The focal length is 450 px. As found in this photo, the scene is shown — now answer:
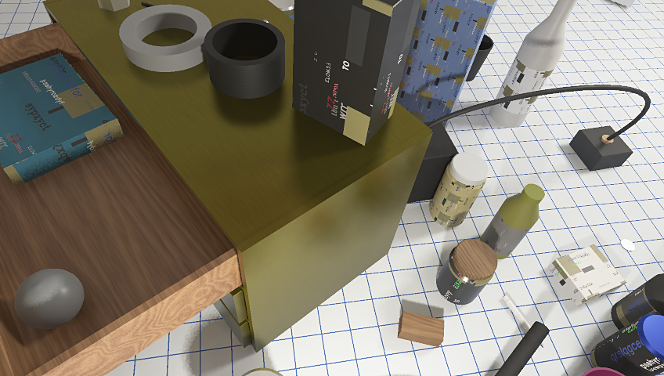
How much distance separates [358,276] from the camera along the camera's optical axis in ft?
2.372

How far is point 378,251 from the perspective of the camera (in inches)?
27.90

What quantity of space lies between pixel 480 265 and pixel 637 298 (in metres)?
0.248

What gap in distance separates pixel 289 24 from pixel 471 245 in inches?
16.38

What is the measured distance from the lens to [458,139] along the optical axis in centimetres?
93.5

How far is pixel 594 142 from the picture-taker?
898mm

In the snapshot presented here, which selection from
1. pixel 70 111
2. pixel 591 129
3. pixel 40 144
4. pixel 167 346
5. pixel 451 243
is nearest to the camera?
pixel 40 144

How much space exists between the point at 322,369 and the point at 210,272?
28.8cm

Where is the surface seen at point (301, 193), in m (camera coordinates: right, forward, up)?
(-0.032, 0.458, -0.005)

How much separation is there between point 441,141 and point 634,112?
0.604 metres

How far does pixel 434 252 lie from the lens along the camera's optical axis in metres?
0.762

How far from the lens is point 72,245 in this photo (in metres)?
0.498

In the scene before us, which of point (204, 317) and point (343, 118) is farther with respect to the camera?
point (204, 317)

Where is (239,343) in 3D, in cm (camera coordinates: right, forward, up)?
(-13.2, 64.2, -22.3)

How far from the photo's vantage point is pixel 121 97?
52.0cm

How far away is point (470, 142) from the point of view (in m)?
0.932

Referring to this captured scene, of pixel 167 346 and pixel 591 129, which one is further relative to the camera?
pixel 591 129
